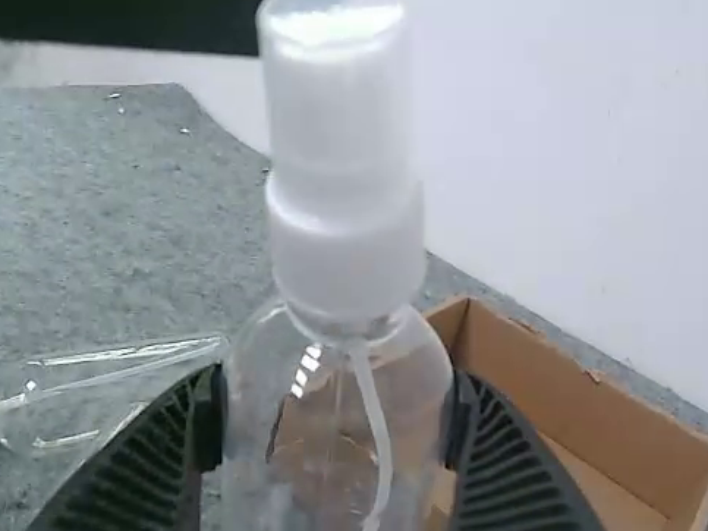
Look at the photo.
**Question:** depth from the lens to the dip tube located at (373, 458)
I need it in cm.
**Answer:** approx. 12.4 cm

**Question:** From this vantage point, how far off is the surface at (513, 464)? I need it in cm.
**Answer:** approx. 10.6 cm

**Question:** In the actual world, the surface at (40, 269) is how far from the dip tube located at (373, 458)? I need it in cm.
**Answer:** approx. 33.4 cm

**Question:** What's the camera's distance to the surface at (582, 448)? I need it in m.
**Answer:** approx. 0.371 m

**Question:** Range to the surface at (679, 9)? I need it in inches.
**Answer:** approx. 17.0 in

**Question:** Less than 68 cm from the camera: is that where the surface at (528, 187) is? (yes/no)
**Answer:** yes

